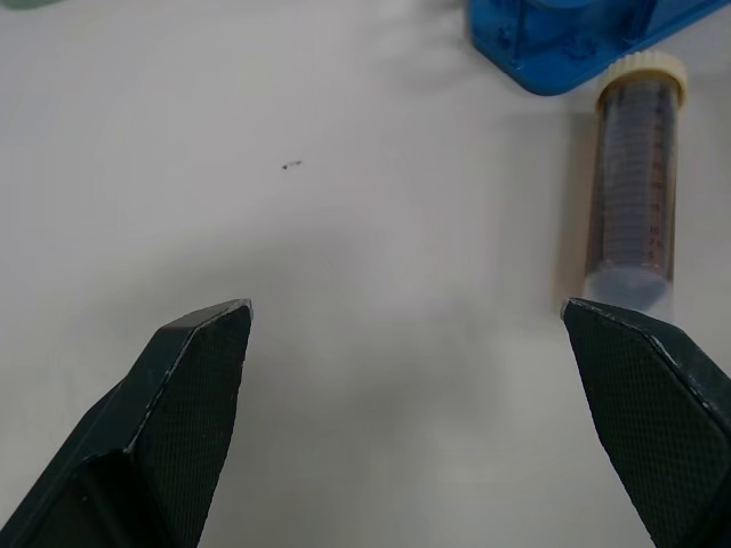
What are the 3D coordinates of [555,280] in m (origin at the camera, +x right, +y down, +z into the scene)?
(0.070, 0.002, 0.167)

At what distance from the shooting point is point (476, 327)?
0.160 metres

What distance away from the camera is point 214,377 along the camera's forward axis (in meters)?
0.079

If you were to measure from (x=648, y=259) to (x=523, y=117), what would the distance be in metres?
0.099

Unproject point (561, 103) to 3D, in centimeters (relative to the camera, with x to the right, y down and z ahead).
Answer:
(9.3, -8.1, 21.3)

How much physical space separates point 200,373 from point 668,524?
75 mm

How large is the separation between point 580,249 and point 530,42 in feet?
0.384

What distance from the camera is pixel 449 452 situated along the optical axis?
0.438 ft

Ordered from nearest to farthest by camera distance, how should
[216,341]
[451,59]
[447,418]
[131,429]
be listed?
[131,429]
[216,341]
[447,418]
[451,59]

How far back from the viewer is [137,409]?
60 mm

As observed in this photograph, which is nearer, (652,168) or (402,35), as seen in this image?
(652,168)

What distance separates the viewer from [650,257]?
14.4cm

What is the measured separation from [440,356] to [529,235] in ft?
0.206

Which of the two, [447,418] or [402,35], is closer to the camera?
[447,418]

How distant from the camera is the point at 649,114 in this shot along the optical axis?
0.549 feet

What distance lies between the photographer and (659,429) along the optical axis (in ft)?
0.226

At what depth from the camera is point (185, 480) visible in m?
0.067

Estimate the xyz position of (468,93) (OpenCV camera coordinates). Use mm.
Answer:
(52, -91, 227)

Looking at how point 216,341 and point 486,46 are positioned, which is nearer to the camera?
point 216,341

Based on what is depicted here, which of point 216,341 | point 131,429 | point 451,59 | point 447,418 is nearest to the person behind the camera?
point 131,429

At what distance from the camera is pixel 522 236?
0.179 meters

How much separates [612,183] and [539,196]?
0.030m

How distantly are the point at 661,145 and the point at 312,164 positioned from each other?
0.468 feet
